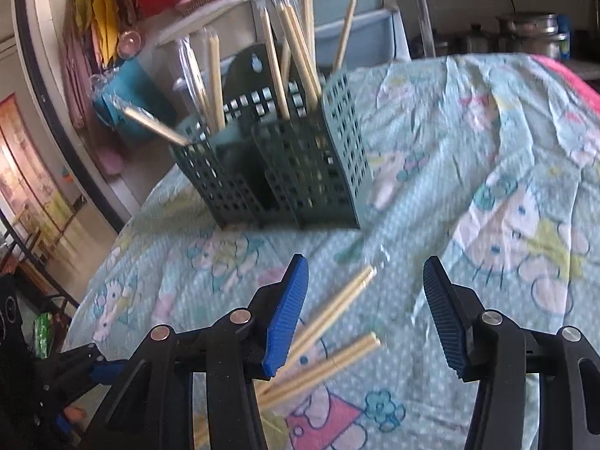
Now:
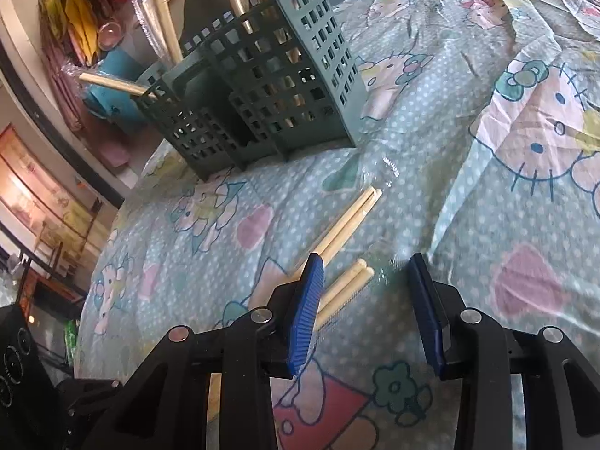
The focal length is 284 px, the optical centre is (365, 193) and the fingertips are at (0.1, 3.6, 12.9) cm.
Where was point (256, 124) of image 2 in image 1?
[282, 197]
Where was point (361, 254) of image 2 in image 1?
[362, 315]
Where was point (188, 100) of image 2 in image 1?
[226, 163]
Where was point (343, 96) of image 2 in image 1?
[357, 189]
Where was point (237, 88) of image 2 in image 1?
[274, 168]
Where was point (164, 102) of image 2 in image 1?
[201, 157]
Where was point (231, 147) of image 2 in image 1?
[255, 208]
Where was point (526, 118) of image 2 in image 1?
[491, 226]
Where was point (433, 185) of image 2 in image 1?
[417, 270]
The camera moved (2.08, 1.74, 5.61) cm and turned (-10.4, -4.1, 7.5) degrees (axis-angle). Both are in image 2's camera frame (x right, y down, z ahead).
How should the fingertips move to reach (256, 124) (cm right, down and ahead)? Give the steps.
Match in image 1: (282, 197)
Lens distortion: too large to triangulate
Estimated depth: about 18.7 cm
Right of the camera: about -7.8 cm
Down from the camera: about -4.9 cm
Offset = (right, down, depth) - fingertips = (-7.8, -4.9, 18.7) - (0.1, 3.6, 12.9) = (-7.9, -8.5, 5.8) cm
Would the fingertips close on that exact spot? no
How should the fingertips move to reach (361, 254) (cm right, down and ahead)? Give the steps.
Match in image 1: (362, 315)
Lens distortion: small
Corrected for the turn = (362, 315) rotated by (10.4, 4.1, -7.5) degrees = (394, 256)
Shift in x = 394 - 361 = 33 px
Pixels from centre = 394 - 365 = 29 px
Depth = (focal length * move right - pixels from centre * move ahead) / shift = (284 * 2.08 - 29 * 5.61) / 33 = (590.72 - 162.69) / 33 = 428.03 / 33 = 13.0 cm
Right of the camera = (x - centre x) * depth / focal length = (361 - 365) * 13.0 / 284 = -0.2 cm
Down from the camera = (y - centre y) * depth / focal length = (254 - 193) * 13.0 / 284 = 2.8 cm
Offset = (right, down, depth) - fingertips = (-0.2, 2.8, 13.0) - (0.1, 3.6, 12.9) = (-0.3, -0.8, 0.1) cm
Would the fingertips close on that exact spot? yes
